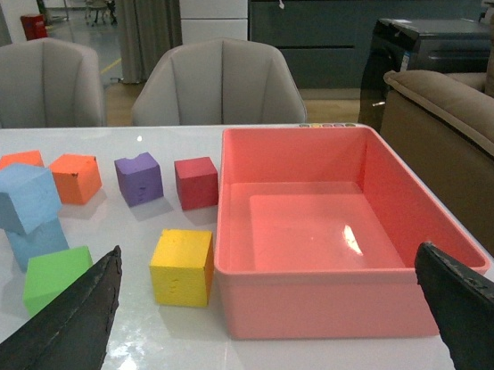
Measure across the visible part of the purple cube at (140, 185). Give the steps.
Real size ≈ 7.5 cm
Edge pixels: (134, 158), (145, 202)
Size in pixels = √((145 - 134)² + (202 - 158)²) = 45 px
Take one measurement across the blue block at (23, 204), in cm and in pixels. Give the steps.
Real size ≈ 8.1 cm
Edge pixels: (6, 167), (34, 229)
Size in pixels = √((34 - 6)² + (229 - 167)²) = 68 px
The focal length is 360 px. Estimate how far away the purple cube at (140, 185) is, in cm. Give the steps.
Distance = focal length × real size / size in pixels = 360 × 7.5 / 45 = 60.0 cm
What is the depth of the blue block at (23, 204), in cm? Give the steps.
Distance = focal length × real size / size in pixels = 360 × 8.1 / 68 = 42.9 cm
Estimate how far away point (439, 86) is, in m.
1.34
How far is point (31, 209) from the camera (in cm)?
41.2
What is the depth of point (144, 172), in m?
0.56
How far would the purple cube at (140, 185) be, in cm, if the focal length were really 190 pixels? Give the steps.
Distance = focal length × real size / size in pixels = 190 × 7.5 / 45 = 31.7 cm
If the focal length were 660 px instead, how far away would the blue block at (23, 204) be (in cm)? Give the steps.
Distance = focal length × real size / size in pixels = 660 × 8.1 / 68 = 78.6 cm
